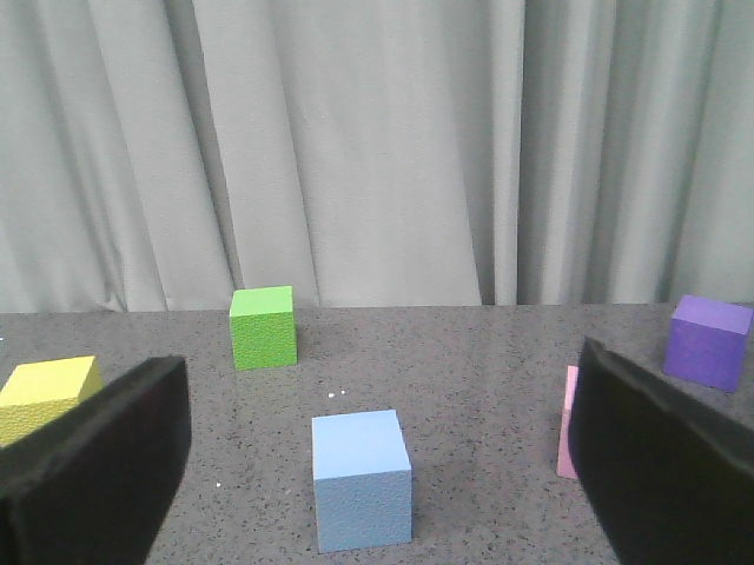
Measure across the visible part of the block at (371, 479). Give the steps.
True span ≈ 6.0 cm
Endpoints: (314, 484), (412, 476)
Span in pixels = √((412 − 314)² + (484 − 476)²) = 98 px
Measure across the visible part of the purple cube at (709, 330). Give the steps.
True span ≈ 7.7 cm
Endpoints: (697, 382), (716, 302)
Span in pixels = √((716 − 697)² + (382 − 302)²) = 82 px
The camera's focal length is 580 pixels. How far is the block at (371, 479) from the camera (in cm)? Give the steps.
Distance = focal length × true span / span in pixels = 580 × 6.0 / 98 = 35.5 cm
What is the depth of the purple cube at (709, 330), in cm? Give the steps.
Distance = focal length × true span / span in pixels = 580 × 7.7 / 82 = 54.5 cm
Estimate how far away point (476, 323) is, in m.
0.652
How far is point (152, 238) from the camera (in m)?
0.663
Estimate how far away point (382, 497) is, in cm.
36.1
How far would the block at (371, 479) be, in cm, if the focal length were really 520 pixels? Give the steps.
Distance = focal length × true span / span in pixels = 520 × 6.0 / 98 = 31.8 cm
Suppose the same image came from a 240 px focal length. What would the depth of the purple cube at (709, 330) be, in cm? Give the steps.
Distance = focal length × true span / span in pixels = 240 × 7.7 / 82 = 22.5 cm
